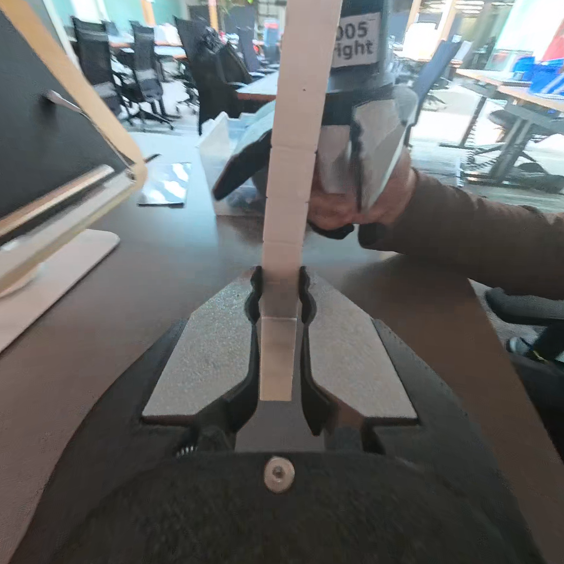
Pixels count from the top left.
greater camera distance (the point at (337,396), the point at (222,511))	point at (337,396)
deeper object, the point at (147,372) vs the point at (286,326)	point at (286,326)
distant one of the point at (40,71), the point at (14,239)	point at (40,71)
estimated depth of the point at (301,97) (mm)	106
